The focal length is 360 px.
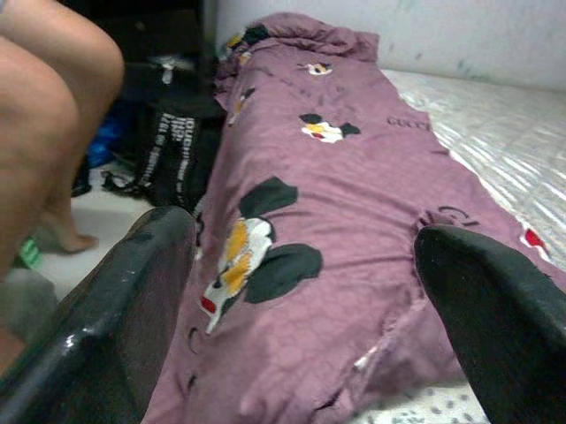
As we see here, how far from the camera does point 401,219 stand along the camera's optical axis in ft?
1.668

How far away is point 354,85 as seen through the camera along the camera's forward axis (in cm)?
105.8

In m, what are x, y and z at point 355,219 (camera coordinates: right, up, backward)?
(0.096, -0.014, -0.489)

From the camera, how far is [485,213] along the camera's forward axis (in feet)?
1.815

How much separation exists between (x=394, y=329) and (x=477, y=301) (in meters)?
0.228

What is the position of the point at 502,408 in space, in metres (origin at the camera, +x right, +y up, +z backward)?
(0.042, -0.038, -0.069)

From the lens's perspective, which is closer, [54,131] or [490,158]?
[54,131]

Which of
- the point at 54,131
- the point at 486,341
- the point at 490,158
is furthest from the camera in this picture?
the point at 490,158

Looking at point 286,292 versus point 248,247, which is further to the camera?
point 248,247

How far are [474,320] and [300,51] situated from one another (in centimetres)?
134.2

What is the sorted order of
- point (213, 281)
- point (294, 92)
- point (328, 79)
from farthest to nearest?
1. point (328, 79)
2. point (294, 92)
3. point (213, 281)

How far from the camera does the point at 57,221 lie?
2.789 feet

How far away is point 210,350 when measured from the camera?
1.369 feet

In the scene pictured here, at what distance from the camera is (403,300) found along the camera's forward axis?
34.4 cm

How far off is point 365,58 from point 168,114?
0.731 metres

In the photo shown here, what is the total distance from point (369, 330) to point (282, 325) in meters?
0.080

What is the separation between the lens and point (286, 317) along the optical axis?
0.343m

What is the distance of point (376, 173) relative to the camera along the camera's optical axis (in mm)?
633

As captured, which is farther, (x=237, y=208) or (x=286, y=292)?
(x=237, y=208)

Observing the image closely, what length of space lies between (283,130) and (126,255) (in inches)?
27.34

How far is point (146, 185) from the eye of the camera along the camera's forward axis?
110.3 cm

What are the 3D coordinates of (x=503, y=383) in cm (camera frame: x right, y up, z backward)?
(4.2, -3.3, -6.8)
